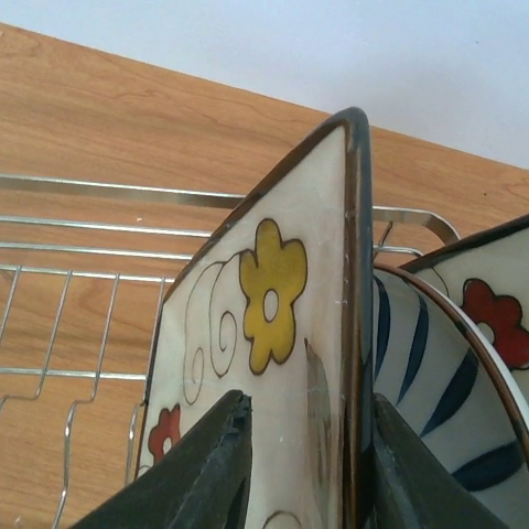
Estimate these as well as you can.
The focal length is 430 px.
[request] How far is the rack at x=28, y=274 beyond where the jaws currently end, along the gripper axis?
A. 4 cm B. 18 cm C. 8 cm D. 2 cm
[reply] B. 18 cm
[request] Does the rack at x=28, y=274 lie left or right of the jaws?
A. left B. right
[reply] A. left
